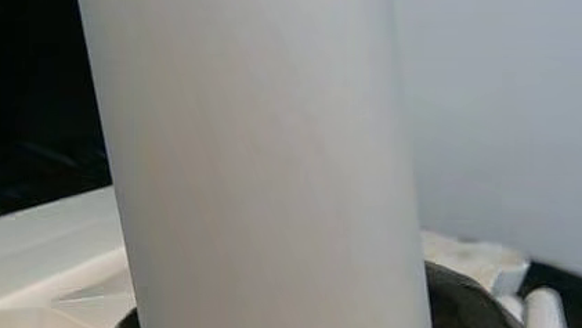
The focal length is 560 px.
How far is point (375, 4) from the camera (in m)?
0.06
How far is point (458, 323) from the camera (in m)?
0.07
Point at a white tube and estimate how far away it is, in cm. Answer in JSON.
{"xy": [238, 26], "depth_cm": 5.6}
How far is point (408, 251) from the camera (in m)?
0.06
